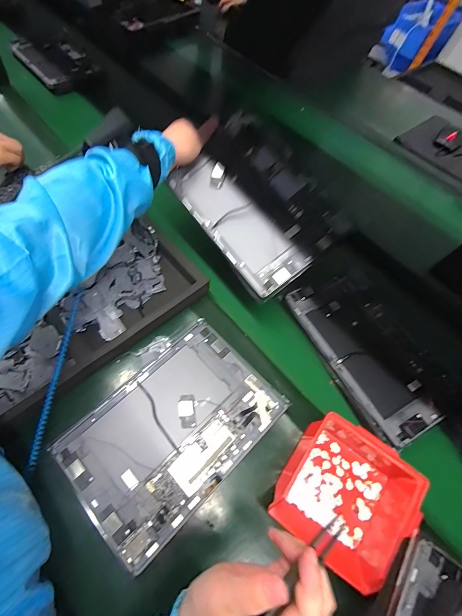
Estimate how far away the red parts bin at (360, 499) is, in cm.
35.4
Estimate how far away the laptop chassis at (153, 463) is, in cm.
38.6
